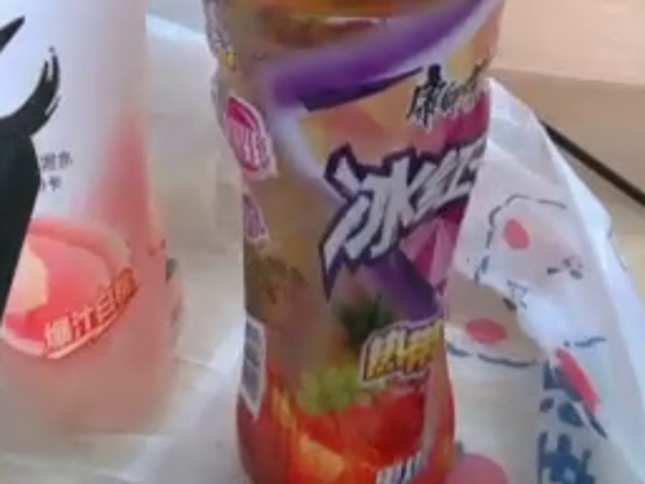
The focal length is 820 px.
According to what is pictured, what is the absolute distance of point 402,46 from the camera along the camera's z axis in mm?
148

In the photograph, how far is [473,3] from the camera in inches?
5.89

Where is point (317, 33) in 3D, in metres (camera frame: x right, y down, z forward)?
(-0.001, -0.038, 0.147)

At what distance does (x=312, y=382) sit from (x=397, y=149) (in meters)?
0.074

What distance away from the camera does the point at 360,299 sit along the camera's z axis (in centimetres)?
18.9

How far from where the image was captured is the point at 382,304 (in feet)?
0.631

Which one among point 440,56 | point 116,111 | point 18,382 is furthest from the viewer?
point 18,382

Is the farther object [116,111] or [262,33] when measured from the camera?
[116,111]

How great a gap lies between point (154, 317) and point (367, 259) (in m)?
0.107

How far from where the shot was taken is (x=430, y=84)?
0.154 meters

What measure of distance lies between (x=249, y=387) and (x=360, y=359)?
45 mm

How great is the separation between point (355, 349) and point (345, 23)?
0.281 feet

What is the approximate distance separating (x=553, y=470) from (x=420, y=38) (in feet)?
0.476

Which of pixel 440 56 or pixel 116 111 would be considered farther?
pixel 116 111

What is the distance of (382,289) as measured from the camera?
7.40 inches

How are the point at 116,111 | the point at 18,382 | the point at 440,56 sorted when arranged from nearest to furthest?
the point at 440,56 → the point at 116,111 → the point at 18,382

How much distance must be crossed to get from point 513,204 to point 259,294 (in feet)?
0.421

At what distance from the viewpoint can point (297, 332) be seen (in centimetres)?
20.2

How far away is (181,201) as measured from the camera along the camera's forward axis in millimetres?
333

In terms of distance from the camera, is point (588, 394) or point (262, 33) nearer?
point (262, 33)

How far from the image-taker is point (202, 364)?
11.80 inches

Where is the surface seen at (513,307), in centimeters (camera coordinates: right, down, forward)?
(6.6, 2.3, 29.4)

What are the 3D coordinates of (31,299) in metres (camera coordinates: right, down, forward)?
(-0.086, 0.017, 0.240)
